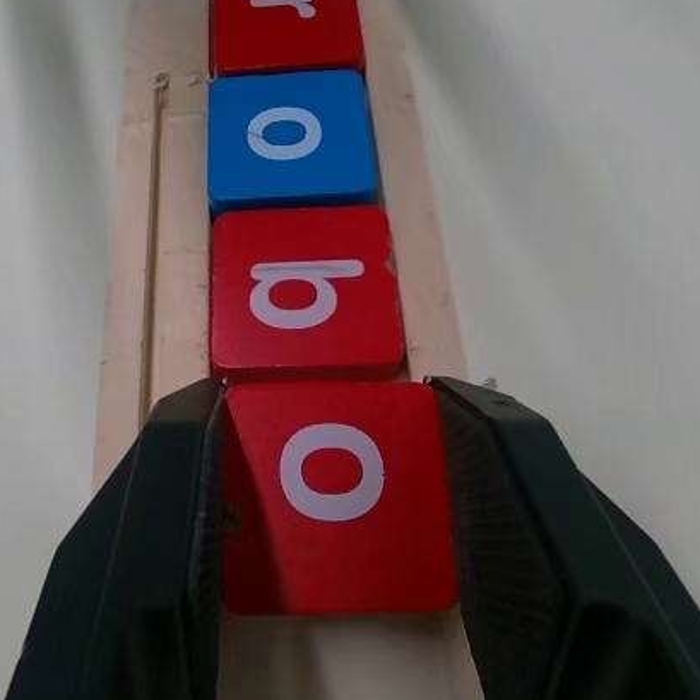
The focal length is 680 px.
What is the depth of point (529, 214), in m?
0.134
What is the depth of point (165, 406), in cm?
9.0
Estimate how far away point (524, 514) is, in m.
0.067
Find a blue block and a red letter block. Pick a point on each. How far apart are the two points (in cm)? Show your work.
Blue block: at (290, 136), depth ≈ 12.7 cm
Red letter block: at (334, 478), depth ≈ 9.2 cm
Offset across the image ≈ 5.7 cm
Depth offset = 12.7 - 9.2 = 3.5 cm
Distance = sqrt(offset across the image^2 + depth offset^2) = sqrt(5.7^2 + 3.5^2) = 6.7 cm
